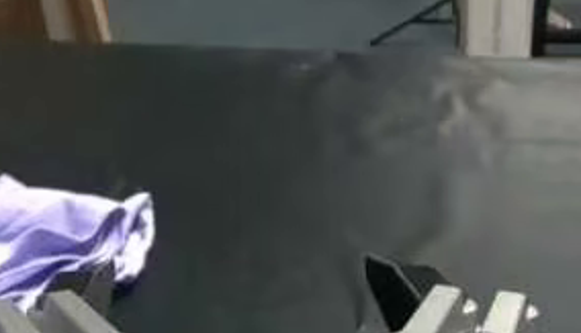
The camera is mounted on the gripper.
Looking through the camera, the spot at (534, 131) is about 0.50m away.
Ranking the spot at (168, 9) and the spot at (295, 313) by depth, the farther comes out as the spot at (168, 9).
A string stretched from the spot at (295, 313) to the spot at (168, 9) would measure 2.89m.
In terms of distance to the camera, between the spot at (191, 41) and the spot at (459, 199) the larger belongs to the spot at (191, 41).
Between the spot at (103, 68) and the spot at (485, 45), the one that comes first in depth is the spot at (103, 68).
